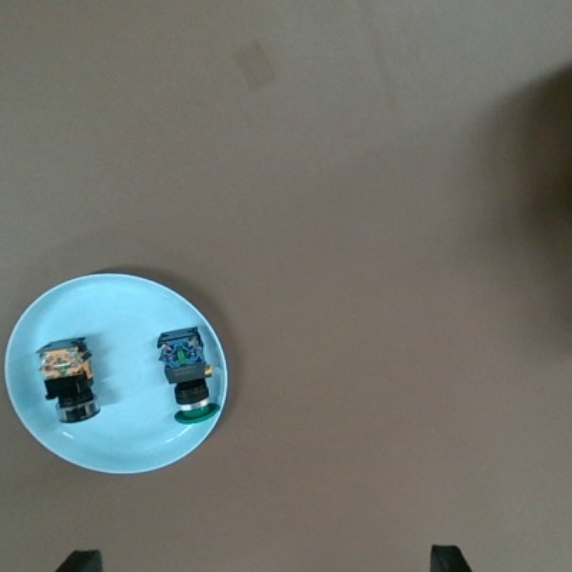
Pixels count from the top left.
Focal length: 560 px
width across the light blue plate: 18.5 cm.
